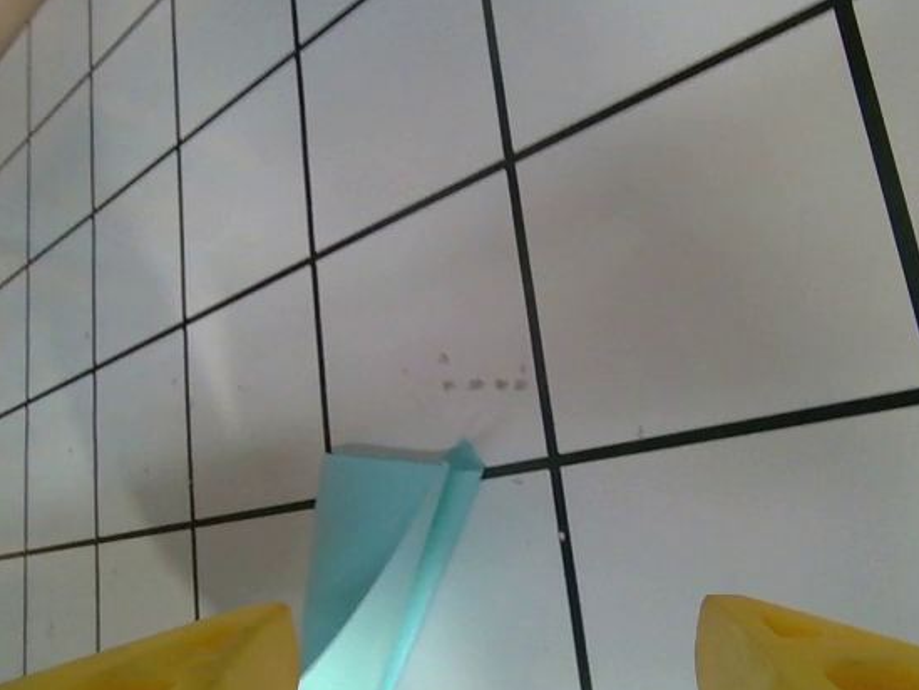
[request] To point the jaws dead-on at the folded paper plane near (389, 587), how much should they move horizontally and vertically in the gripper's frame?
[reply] left by 3.4 cm, down by 9.1 cm
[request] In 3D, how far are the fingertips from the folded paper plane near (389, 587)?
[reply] 14.5 cm
